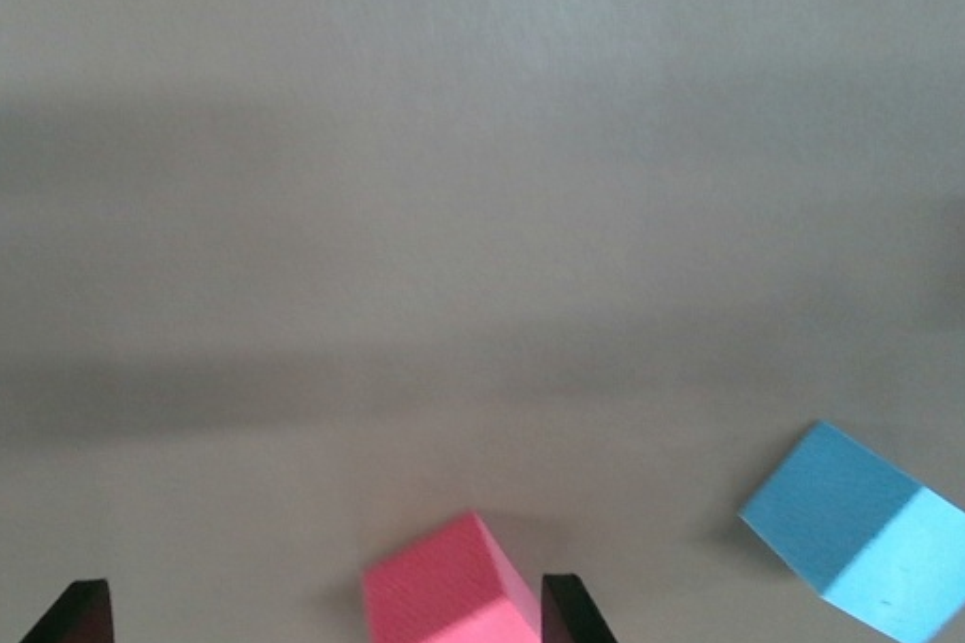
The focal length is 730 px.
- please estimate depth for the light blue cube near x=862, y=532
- Around 28.8 centimeters.
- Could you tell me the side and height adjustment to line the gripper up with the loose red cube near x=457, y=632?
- Shift it 4.3 centimeters to the right and 7.0 centimeters down.
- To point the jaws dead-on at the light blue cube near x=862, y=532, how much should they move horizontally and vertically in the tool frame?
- To center the light blue cube near x=862, y=532 on the tool axis, the gripper moves 20.6 centimeters to the right and 3.8 centimeters down.
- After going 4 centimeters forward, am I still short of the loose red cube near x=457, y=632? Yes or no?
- yes
